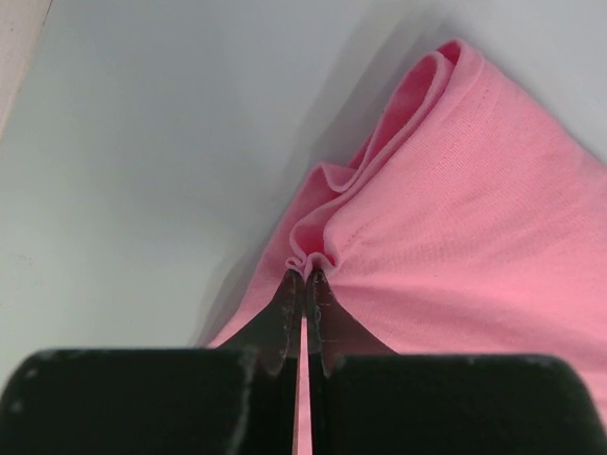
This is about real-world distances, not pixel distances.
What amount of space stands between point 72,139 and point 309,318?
0.092 m

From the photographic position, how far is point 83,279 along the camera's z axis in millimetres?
150

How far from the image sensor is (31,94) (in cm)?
11.9

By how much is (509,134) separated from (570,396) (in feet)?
0.405

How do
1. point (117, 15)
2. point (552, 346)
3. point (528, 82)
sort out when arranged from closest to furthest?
point (117, 15) → point (528, 82) → point (552, 346)

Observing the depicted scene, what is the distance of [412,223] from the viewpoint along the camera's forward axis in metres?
0.149

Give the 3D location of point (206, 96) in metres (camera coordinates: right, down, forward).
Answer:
(-0.030, -0.040, 0.126)

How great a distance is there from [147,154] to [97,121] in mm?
17

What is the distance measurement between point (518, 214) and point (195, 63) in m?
0.126

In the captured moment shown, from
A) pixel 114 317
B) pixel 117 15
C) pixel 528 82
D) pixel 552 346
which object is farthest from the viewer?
pixel 552 346

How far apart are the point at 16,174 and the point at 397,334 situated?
0.150 metres

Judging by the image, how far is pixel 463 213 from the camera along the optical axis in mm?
150

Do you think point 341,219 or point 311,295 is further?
point 341,219

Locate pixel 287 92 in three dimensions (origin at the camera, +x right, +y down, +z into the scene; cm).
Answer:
(-0.5, -4.2, 12.9)

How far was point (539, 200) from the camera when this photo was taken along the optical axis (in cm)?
15.2

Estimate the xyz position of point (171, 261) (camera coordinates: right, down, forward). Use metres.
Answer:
(-0.048, 0.013, 0.151)

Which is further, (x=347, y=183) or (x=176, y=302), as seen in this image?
(x=176, y=302)

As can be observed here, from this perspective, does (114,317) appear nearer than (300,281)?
No

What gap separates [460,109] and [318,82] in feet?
0.146

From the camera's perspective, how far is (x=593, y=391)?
21.8 centimetres

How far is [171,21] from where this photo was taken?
0.116m

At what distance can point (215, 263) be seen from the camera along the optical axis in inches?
6.05

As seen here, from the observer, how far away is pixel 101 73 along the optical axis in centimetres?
11.9
